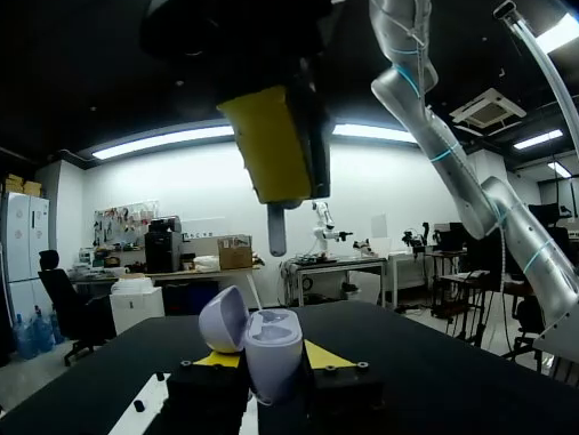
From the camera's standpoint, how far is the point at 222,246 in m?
2.40

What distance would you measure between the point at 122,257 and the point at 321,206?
282.6 cm

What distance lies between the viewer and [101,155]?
2.62 m

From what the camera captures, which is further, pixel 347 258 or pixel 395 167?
pixel 395 167

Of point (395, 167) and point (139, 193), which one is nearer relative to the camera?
point (139, 193)

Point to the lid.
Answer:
[222, 317]

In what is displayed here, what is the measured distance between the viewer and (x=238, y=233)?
3.06 meters

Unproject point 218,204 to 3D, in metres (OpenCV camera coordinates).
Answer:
(-0.929, -0.180, 3.096)

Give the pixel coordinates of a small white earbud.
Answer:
(276, 231)

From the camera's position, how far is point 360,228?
3.25 m

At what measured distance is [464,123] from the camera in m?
2.76

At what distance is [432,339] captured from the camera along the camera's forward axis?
0.34 metres

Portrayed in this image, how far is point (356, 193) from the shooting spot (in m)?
3.34

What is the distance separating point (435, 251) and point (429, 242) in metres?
0.97

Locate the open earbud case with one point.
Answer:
[263,343]

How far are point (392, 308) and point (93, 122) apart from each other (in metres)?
5.05

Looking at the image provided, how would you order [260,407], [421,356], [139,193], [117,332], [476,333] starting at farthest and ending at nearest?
[139,193] → [117,332] → [476,333] → [421,356] → [260,407]

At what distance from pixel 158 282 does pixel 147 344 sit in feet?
8.16

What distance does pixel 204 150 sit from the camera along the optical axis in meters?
3.22

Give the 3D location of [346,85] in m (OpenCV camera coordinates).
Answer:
(0.813, -1.908, 3.000)
